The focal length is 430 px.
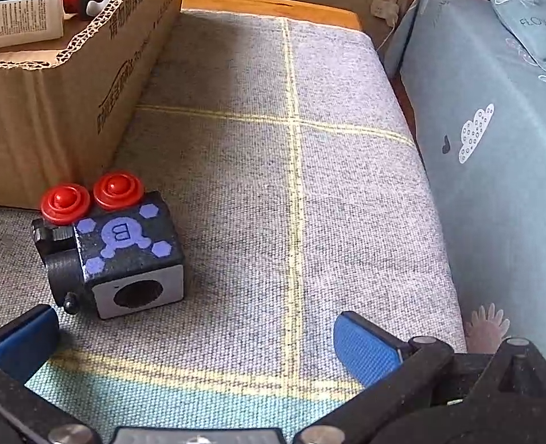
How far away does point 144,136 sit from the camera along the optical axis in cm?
21.7

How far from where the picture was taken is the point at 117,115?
192mm

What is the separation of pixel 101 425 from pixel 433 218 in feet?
0.583

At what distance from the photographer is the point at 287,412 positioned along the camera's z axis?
136 mm

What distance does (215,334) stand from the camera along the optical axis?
0.151 m

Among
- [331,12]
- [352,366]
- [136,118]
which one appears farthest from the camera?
[331,12]

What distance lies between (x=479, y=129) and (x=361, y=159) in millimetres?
594

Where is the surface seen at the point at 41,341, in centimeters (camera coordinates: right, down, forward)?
(-6.7, 3.6, 11.0)

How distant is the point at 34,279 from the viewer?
0.150 meters

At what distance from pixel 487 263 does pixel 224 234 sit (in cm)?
58.4

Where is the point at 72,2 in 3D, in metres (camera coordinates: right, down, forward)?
(-0.147, -0.170, 0.270)

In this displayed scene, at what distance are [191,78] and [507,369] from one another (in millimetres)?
245

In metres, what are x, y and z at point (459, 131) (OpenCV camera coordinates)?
(0.377, -0.175, 0.785)

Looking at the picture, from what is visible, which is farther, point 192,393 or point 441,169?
point 441,169

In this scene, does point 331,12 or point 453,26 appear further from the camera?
point 453,26

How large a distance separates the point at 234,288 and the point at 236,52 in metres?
0.197

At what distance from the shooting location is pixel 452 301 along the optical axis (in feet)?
0.587

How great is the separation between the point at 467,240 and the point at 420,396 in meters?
0.702

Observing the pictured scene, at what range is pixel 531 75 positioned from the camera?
2.229 ft

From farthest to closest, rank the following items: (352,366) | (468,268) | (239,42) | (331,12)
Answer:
(468,268) > (331,12) > (239,42) > (352,366)

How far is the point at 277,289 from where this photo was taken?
6.61 inches

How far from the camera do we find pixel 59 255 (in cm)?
13.3
